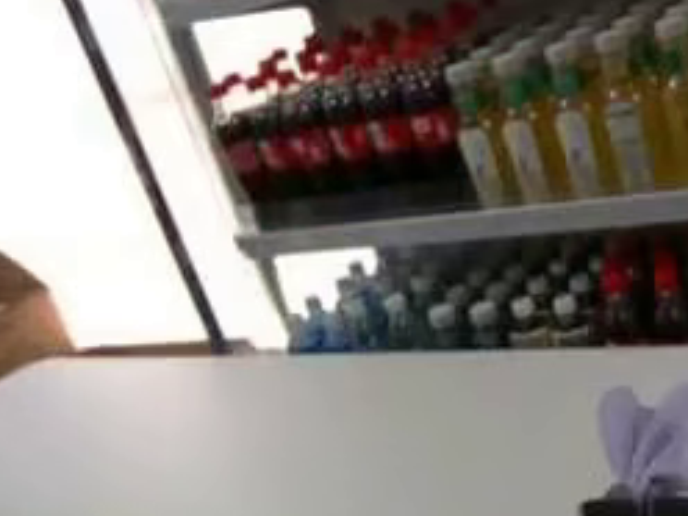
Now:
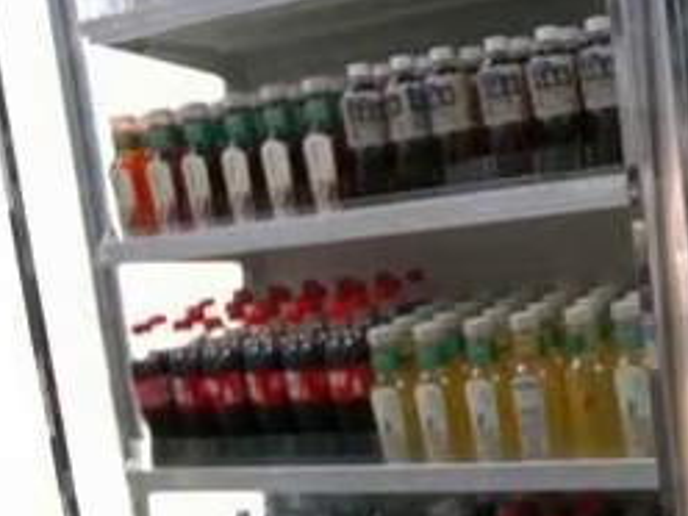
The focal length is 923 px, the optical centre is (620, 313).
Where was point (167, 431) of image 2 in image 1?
[264, 195]
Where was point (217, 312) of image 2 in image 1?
[289, 64]
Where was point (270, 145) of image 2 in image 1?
out of view
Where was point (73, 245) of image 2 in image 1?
[144, 6]
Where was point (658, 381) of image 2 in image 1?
out of view
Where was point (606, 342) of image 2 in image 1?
out of view
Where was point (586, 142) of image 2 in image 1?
out of view
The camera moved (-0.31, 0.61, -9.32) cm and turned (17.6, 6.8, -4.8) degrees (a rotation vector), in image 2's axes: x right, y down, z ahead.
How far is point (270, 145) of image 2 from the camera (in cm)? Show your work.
Same point in image 1: out of view, so can't triangulate
Depth by eye ~ 131.5 cm
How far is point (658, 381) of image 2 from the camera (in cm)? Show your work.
Same point in image 1: out of view, so can't triangulate
Depth by eye ~ 104.2 cm
